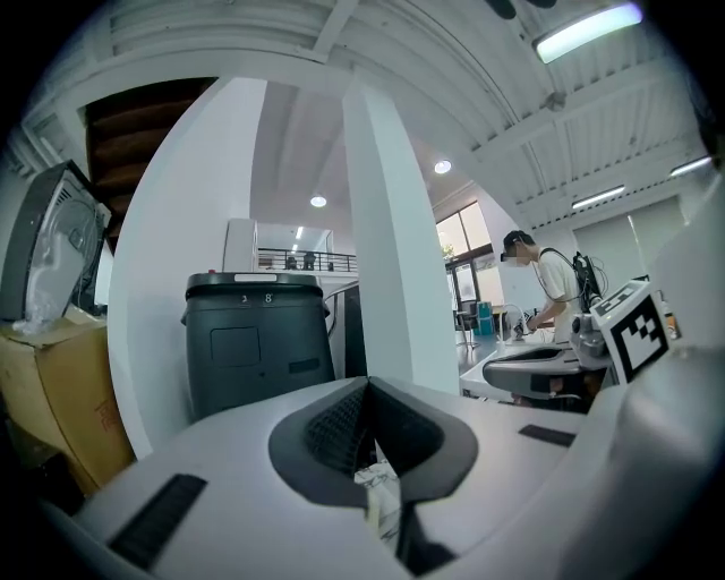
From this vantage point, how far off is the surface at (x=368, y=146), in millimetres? It's roughly 537 mm from the lens.
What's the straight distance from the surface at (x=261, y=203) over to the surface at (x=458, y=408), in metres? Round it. Around 5.81 m.
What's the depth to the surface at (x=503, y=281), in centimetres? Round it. Roughly 397 cm.
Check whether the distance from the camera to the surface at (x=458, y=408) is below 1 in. No.
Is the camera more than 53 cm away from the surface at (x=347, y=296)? Yes.
